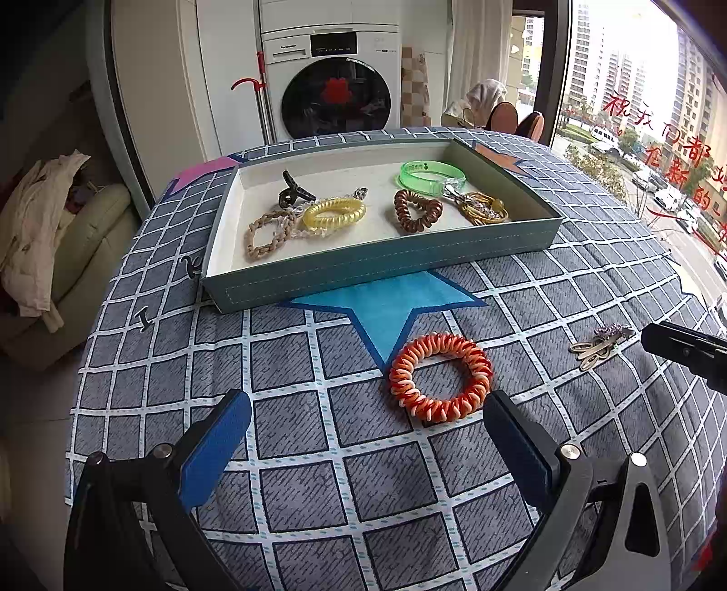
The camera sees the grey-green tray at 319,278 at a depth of 17.8 centimetres.
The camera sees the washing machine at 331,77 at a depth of 88.4 centimetres.
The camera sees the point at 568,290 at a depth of 18.9 centimetres.
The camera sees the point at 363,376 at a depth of 15.1 centimetres.
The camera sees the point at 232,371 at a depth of 15.2 centimetres.
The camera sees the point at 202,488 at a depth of 6.1 centimetres.
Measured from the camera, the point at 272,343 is 16.6 centimetres away.
